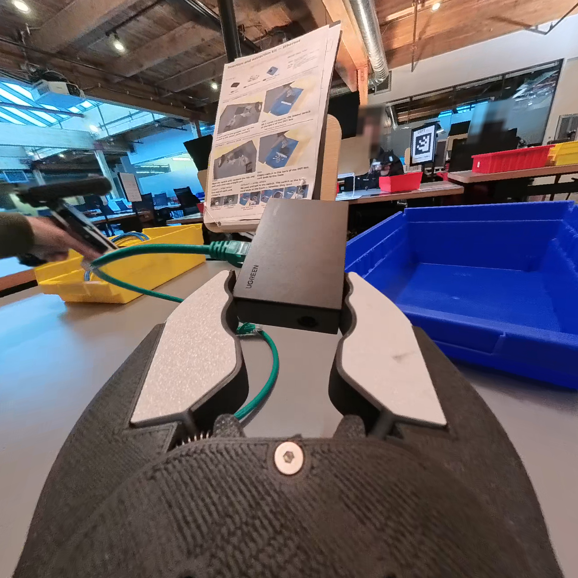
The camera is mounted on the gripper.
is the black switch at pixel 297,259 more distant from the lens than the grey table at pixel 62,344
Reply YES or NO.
NO

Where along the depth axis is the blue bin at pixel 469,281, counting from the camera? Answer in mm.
364 mm

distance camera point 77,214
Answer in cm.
43.5 cm

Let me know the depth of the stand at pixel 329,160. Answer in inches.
19.0 in

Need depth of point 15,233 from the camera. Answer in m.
0.355 m

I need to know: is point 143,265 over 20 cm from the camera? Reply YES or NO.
YES

